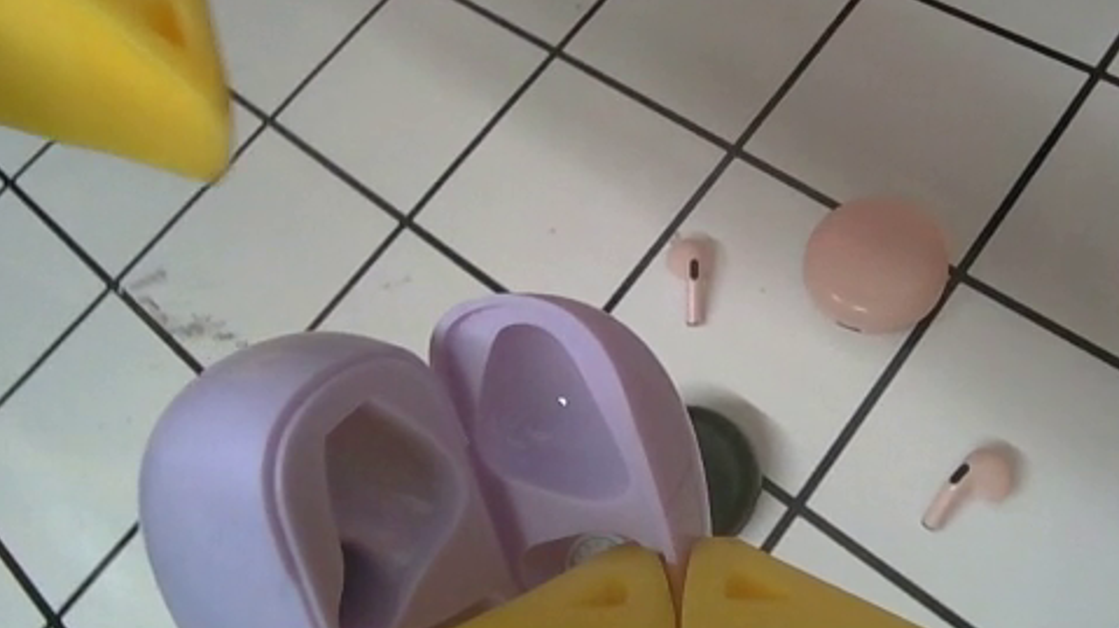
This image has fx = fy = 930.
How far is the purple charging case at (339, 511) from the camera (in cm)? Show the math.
Real size: about 5.0 cm
Edges: (163, 590), (662, 368)
Size in the image = sqrt((662 - 163)^2 + (590 - 368)^2) = 546 px
Distance = focal length * real size / size in the image = 930 * 5.0 / 546 = 8.5 cm
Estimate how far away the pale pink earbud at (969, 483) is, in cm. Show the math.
Real size: about 3.1 cm
Edges: (932, 500), (1018, 462)
Size in the image = sqrt((1018 - 932)^2 + (500 - 462)^2) = 94 px
Distance = focal length * real size / size in the image = 930 * 3.1 / 94 = 30.7 cm
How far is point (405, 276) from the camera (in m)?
0.38
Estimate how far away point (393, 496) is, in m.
0.08
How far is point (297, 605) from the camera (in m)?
0.07
